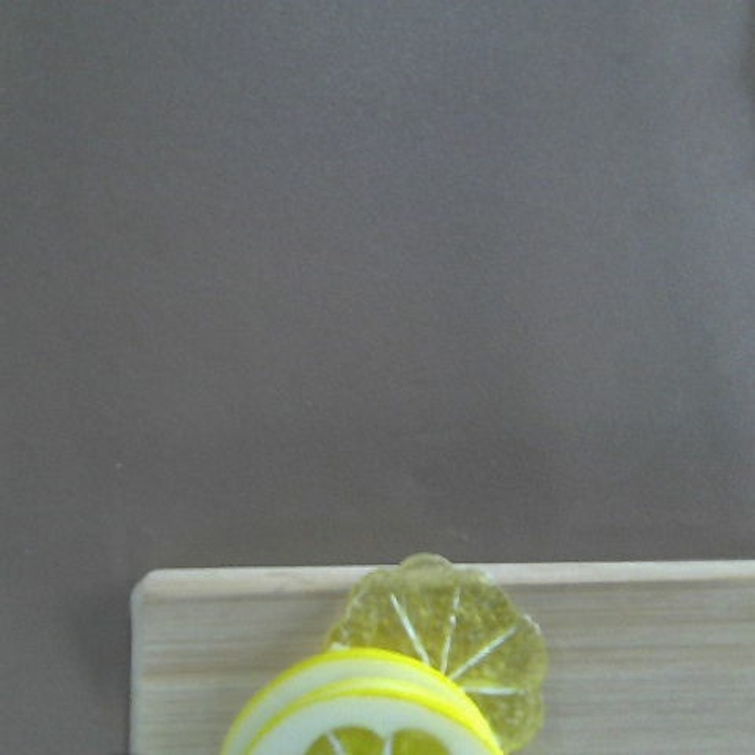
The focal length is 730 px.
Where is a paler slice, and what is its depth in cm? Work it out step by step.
Pixel: (444, 629)
Edges: (356, 584), (543, 692)
Apparent span = sqrt((543 - 356)^2 + (692 - 584)^2) = 216 px
Physical span: about 4.6 cm
Depth = focal length * physical span / apparent span = 730 * 4.6 / 216 = 15.5 cm
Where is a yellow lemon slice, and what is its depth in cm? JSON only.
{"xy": [357, 718], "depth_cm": 13.0}
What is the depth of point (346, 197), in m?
0.184
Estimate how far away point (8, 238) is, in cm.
18.1
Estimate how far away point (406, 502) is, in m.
0.178
